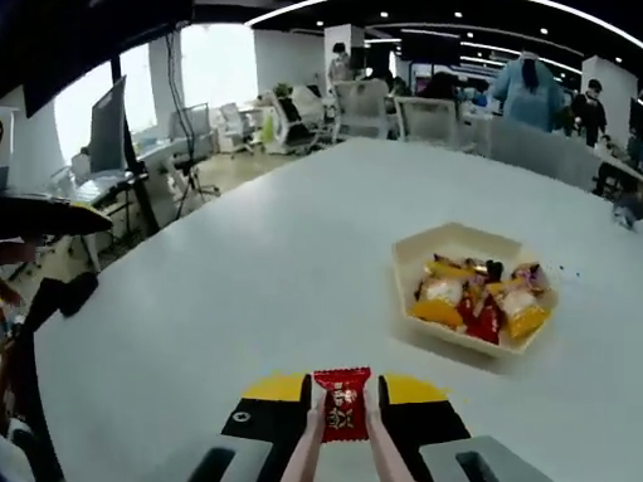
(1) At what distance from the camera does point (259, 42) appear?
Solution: 4410 mm.
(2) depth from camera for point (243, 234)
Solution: 430 mm.
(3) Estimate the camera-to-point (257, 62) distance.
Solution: 4584 mm.
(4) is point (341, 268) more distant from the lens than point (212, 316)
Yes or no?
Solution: Yes.
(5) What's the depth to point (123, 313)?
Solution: 287 mm.
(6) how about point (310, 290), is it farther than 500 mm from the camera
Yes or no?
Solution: No.
